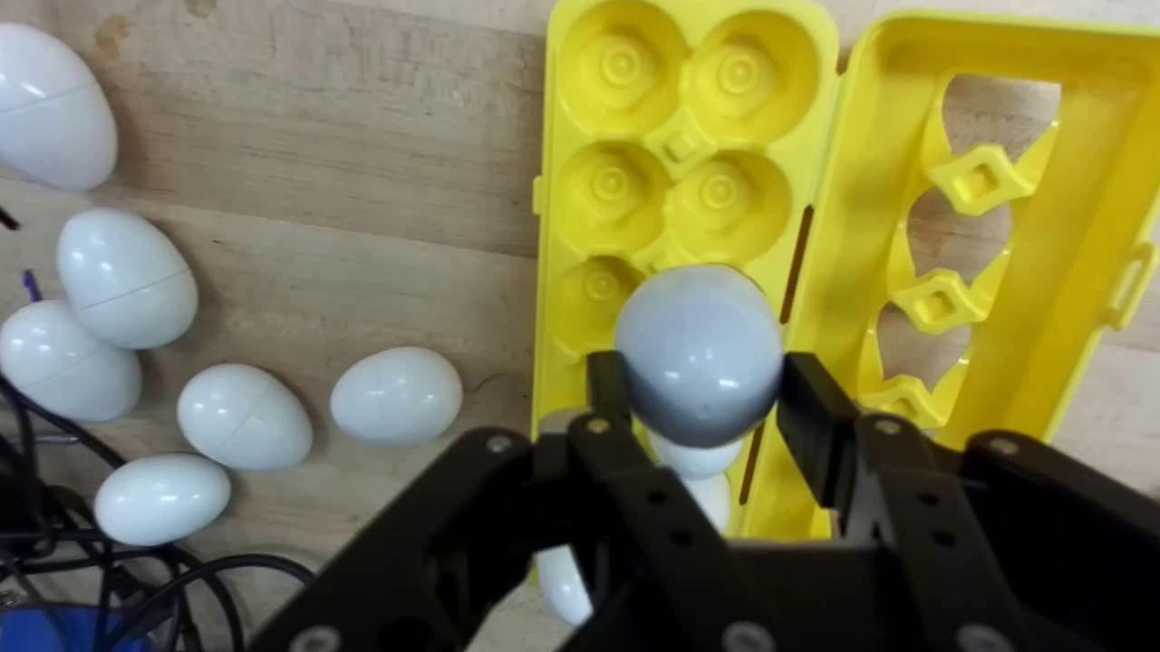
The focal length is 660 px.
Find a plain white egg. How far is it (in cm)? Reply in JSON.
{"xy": [396, 397], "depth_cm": 29.3}
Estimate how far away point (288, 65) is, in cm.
26.6
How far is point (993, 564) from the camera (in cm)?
8.4
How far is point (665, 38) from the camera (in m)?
0.24
